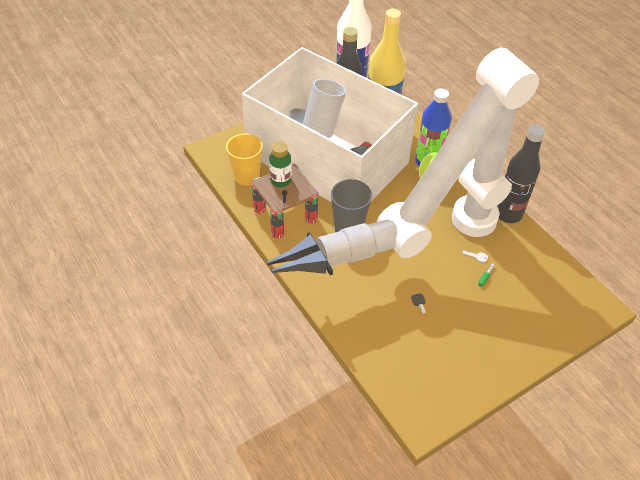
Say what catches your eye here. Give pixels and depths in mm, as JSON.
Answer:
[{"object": "cup", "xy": [244, 150], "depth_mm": 1513}, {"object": "bottle", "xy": [280, 165], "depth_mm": 1360}]

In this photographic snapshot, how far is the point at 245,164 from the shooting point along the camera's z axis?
4.777ft

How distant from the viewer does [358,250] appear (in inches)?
48.45

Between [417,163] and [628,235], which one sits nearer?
[417,163]

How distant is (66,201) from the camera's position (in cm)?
256.5

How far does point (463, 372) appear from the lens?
1.248m

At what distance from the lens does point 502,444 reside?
2020 mm

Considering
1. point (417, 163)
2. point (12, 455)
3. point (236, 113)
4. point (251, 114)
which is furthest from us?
point (236, 113)

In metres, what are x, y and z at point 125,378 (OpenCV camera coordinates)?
(-0.583, 0.415, 2.127)

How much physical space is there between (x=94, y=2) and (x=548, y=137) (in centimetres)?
216.5

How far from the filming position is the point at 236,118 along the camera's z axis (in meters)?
2.862

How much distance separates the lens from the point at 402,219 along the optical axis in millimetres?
1261

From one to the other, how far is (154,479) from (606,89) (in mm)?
2377

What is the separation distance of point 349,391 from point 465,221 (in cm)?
87.2

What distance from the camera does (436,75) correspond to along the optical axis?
3.059 metres

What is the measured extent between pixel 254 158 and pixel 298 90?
259 mm

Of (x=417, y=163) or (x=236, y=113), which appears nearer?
(x=417, y=163)

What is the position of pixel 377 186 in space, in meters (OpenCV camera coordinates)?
(0.120, -0.112, 1.483)
